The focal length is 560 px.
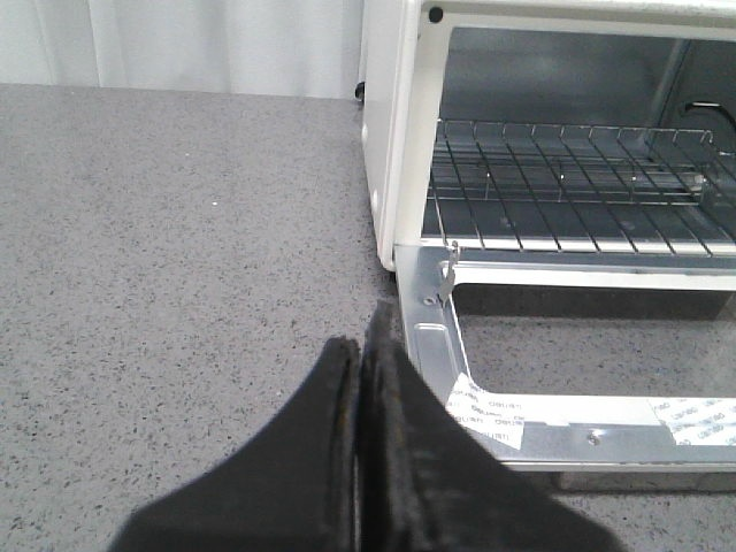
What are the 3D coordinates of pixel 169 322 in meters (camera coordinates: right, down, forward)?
(-0.127, 0.046, 0.362)

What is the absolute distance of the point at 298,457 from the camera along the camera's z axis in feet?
0.235

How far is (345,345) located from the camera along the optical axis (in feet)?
0.384

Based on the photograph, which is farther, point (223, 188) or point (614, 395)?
point (223, 188)

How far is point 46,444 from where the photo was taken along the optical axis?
0.285 m

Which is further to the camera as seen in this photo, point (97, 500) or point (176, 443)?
point (176, 443)

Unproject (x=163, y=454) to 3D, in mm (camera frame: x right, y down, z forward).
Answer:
(-103, 102, 284)

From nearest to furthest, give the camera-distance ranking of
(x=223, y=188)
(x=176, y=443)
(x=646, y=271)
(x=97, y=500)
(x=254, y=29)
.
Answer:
(x=97, y=500) < (x=176, y=443) < (x=646, y=271) < (x=223, y=188) < (x=254, y=29)

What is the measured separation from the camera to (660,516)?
27.3 cm

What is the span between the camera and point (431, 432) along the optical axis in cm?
8.0

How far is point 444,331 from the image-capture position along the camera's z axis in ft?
1.035

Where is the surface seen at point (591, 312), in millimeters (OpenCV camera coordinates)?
(156, 43, 396)

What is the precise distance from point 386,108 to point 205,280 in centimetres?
17.5

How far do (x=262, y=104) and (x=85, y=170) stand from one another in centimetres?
23.6

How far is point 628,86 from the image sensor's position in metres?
0.557

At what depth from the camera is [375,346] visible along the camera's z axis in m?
0.114

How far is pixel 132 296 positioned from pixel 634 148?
48.4 centimetres

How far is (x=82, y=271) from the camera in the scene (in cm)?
39.9

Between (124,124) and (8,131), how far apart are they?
0.110 m

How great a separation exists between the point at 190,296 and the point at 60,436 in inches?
4.75

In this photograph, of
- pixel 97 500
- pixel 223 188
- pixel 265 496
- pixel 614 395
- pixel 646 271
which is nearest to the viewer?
pixel 265 496

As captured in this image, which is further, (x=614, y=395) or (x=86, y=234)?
(x=86, y=234)

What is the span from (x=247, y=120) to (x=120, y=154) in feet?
0.490
